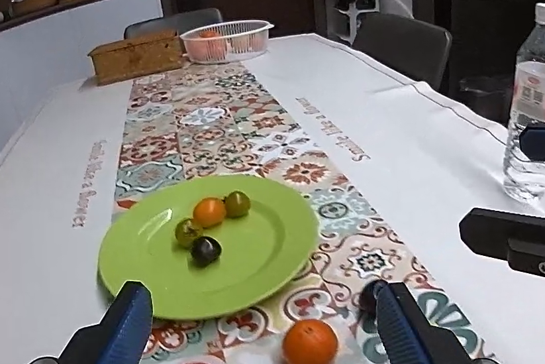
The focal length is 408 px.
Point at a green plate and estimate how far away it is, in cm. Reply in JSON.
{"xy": [242, 282], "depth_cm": 34.6}
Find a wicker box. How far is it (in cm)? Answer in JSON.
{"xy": [135, 59], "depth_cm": 104.5}
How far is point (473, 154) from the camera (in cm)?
51.1
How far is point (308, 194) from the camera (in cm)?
47.3
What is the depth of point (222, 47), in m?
1.04
